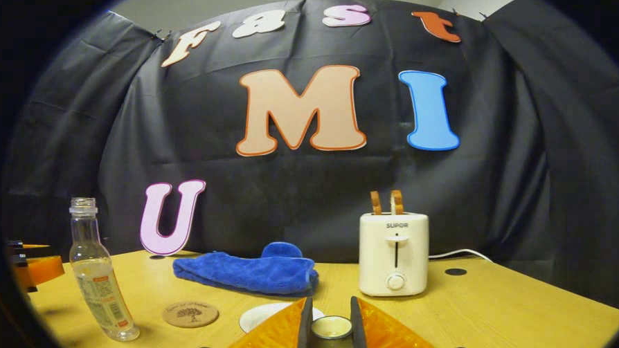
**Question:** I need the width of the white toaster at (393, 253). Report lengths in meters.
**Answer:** 0.124 m.

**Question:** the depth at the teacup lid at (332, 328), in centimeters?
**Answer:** 11.3 cm.

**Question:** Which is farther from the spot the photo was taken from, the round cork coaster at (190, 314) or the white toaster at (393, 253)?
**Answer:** The white toaster.

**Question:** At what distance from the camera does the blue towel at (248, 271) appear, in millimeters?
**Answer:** 429 mm.

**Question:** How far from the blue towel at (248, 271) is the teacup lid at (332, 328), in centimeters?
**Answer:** 37.4 cm.

